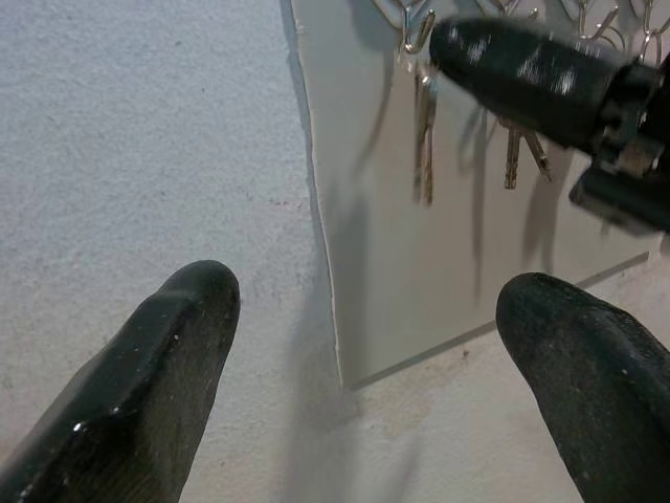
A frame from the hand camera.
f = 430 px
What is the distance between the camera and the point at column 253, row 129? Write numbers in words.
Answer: Seven inches
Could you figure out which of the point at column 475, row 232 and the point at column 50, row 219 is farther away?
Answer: The point at column 475, row 232
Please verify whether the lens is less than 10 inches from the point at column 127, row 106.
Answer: Yes
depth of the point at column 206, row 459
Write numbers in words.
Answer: Eight inches
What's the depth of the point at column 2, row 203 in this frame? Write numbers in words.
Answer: Six inches
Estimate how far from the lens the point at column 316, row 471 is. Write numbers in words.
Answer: Ten inches
